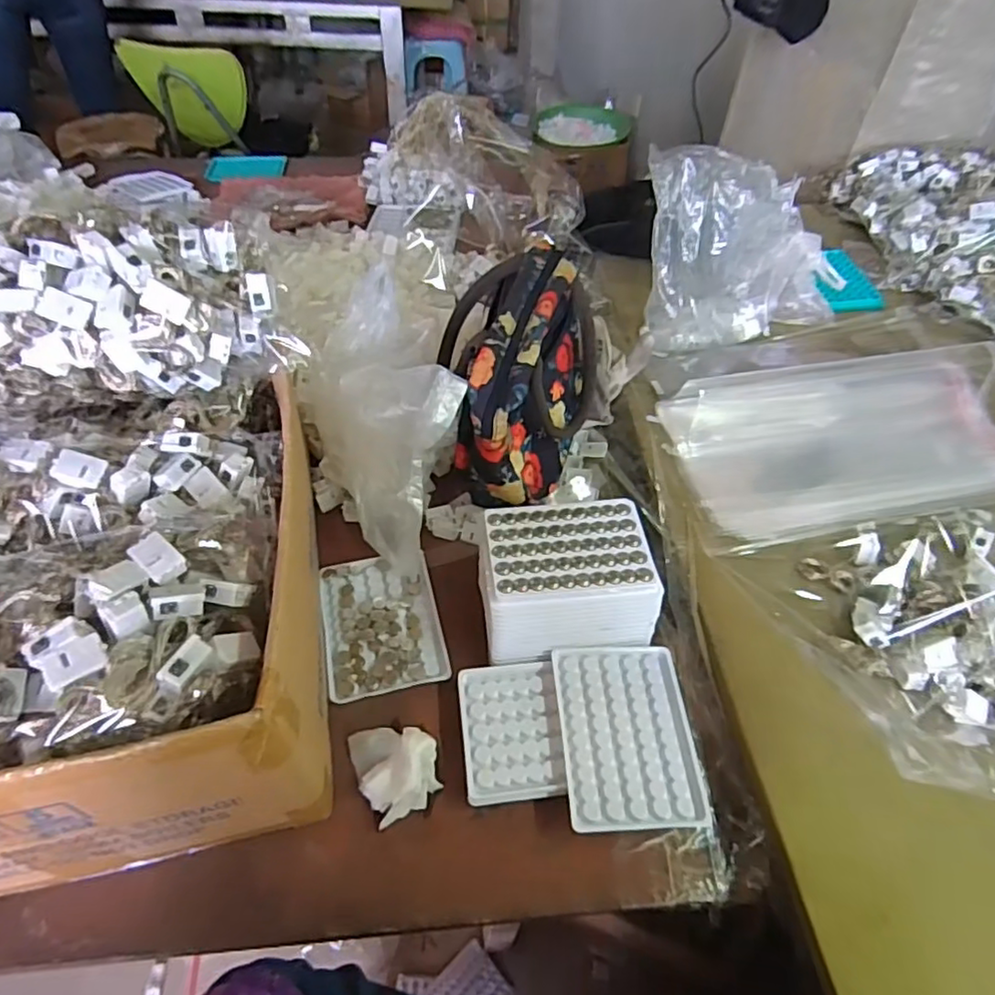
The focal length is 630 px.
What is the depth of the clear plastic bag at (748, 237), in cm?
70.8
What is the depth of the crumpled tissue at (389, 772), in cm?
43.5
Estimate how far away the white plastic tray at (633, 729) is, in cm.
45.5
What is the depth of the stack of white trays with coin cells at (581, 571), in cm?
50.1
